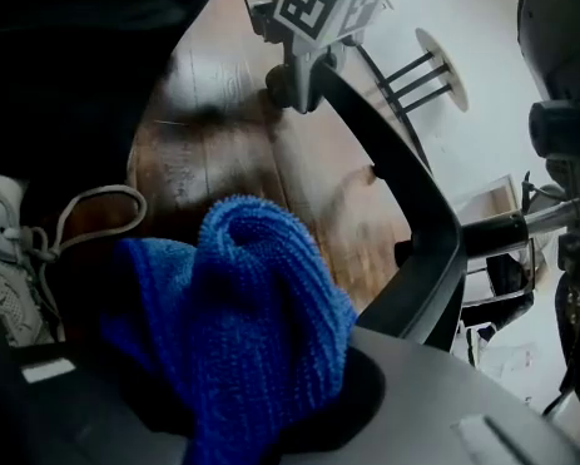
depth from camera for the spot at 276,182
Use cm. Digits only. 22.9
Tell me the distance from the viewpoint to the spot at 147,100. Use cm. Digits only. 13.0
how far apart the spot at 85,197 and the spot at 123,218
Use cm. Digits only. 3.4
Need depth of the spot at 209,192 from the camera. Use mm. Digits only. 165
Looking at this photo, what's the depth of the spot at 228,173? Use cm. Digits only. 18.4
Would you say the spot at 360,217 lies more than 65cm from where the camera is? no
